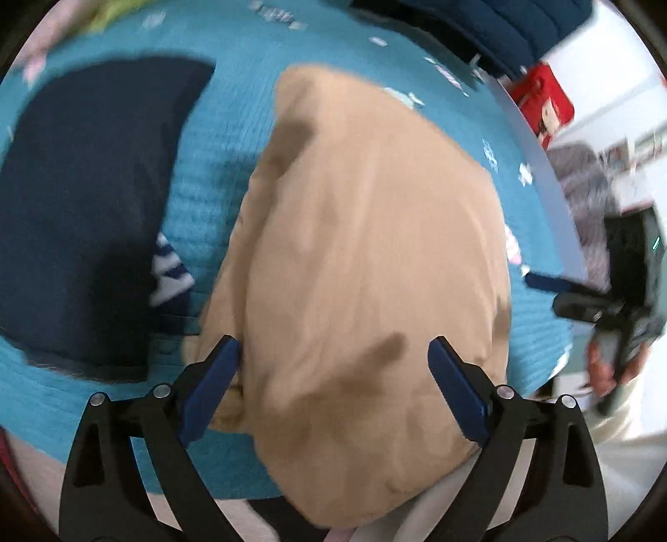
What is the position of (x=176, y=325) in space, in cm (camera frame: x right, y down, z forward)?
(-11.2, 4.0, 15.5)

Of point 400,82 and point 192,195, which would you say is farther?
point 400,82

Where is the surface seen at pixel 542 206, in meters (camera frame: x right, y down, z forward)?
(0.635, -0.191, 0.571)

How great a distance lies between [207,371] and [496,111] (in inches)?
41.03

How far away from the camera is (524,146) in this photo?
0.609 meters

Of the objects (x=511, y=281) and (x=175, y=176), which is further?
(x=511, y=281)

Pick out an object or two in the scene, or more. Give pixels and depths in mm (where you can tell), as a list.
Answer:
- tan garment (367, 259)
- navy garment (84, 200)
- teal quilt (217, 175): 197 mm

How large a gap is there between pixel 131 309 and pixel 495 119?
3.162 ft

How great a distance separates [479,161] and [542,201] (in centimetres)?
36.5

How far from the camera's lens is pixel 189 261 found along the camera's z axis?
17.2 centimetres

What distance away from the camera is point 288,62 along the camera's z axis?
27.5 cm

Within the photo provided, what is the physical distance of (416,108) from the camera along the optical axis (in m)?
0.377

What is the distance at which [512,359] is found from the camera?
1.051 ft

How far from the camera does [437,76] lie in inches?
19.72

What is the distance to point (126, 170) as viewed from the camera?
120mm

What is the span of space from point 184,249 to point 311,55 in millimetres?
357

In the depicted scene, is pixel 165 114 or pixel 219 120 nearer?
pixel 165 114

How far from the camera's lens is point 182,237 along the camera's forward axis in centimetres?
17.3
